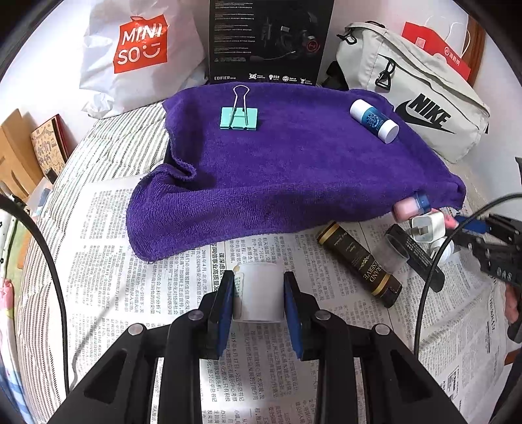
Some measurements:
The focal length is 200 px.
> If the photo is cropped starting at the lower edge, would the white cylinder at 258,281 be removed before the teal binder clip?
yes
> Which side of the photo, bottom or top, should a crop start from so that the teal binder clip disappears before the white cylinder at 258,281?
top
